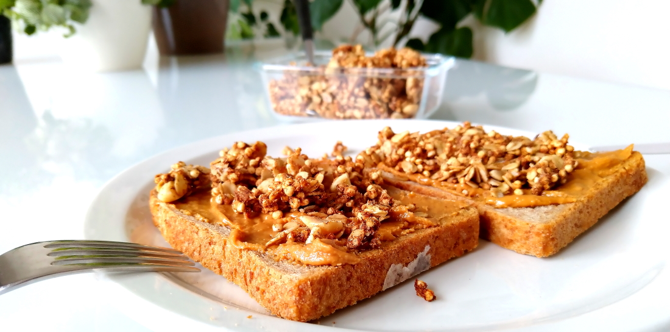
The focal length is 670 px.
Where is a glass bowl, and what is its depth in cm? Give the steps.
Position in the image: (353, 89)
Edges: (265, 89), (441, 89)
Apparent size = 441 − 265 = 176 px
True size ≈ 12.6 cm
Distance = focal length × true size / apparent size = 670 × 12.6 / 176 = 48.0 cm
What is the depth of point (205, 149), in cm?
40.4
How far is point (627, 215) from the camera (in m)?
0.335
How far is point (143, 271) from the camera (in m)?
0.269
